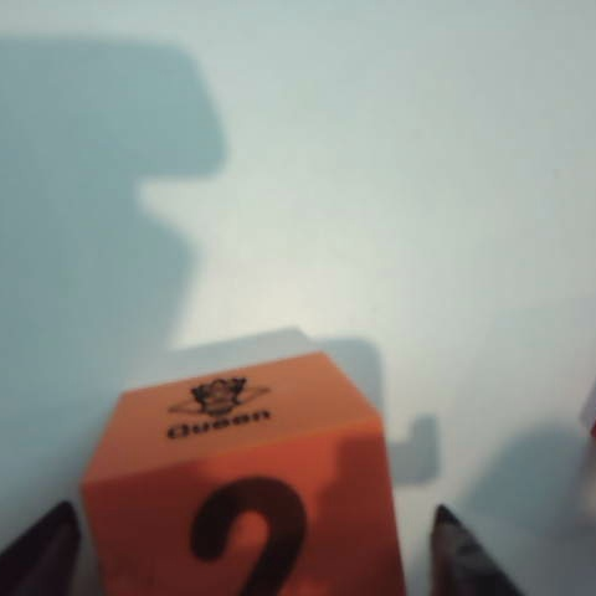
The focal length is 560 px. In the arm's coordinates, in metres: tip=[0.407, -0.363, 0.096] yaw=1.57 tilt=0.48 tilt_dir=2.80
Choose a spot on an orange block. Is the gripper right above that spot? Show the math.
Orange block: at (240, 481)
Where the gripper would land: (252, 525)
Offset right in the picture ~ -0.003 m
Offset up in the picture ~ 0.009 m
Picture right, in the arm's axes = (cos(yaw), sin(yaw)) = (cos(1.57), sin(1.57)) = (0.001, 1.000)
Picture up, in the arm's axes = (-sin(yaw), cos(yaw)) = (-1.000, 0.001)
Move = offset right * picture right + offset up * picture up = -0.003 * (0.001, 1.000) + 0.009 * (-1.000, 0.001) = (-0.009, -0.003) m
Target = tip + move = (0.407, -0.363) + (-0.009, -0.003) = (0.398, -0.366) m
Length of the move = sqrt((-0.009)**2 + (-0.003)**2) = 0.009 m
Lined up (within 0.02 m)? 0.009 < 0.02, so yes
